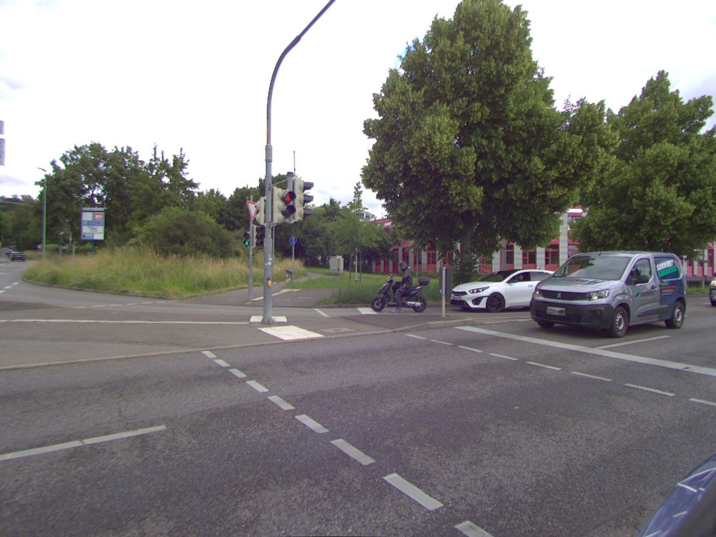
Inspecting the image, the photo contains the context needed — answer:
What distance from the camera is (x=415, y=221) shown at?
62.6 feet

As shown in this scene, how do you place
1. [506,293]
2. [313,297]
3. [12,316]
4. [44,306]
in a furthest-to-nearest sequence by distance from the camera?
[313,297]
[506,293]
[44,306]
[12,316]

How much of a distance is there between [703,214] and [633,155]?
209 inches

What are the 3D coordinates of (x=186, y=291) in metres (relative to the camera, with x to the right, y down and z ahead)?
(-7.66, 0.98, 19.49)

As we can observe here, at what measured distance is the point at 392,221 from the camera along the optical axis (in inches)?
813

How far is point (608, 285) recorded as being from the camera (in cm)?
937

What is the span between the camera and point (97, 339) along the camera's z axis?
25.5 feet

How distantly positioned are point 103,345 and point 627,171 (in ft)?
91.9

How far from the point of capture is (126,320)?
994 centimetres

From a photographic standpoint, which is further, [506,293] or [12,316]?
[506,293]

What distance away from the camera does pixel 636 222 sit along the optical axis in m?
25.5

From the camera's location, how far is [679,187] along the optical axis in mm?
25044

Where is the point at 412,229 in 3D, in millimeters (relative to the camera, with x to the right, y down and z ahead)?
(2301, -1584, 18976)

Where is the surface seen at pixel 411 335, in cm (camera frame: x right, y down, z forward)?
(105, 128, 895)

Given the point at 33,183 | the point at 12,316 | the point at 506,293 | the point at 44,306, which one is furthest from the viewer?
the point at 33,183

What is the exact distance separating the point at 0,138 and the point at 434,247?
1824 cm

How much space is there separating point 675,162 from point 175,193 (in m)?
32.7

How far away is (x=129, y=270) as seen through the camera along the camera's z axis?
71.7ft

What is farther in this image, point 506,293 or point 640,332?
point 506,293

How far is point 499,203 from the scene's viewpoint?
1878 centimetres

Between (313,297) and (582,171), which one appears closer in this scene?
(582,171)

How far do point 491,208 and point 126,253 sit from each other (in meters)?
20.9

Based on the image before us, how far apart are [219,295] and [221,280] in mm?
3988
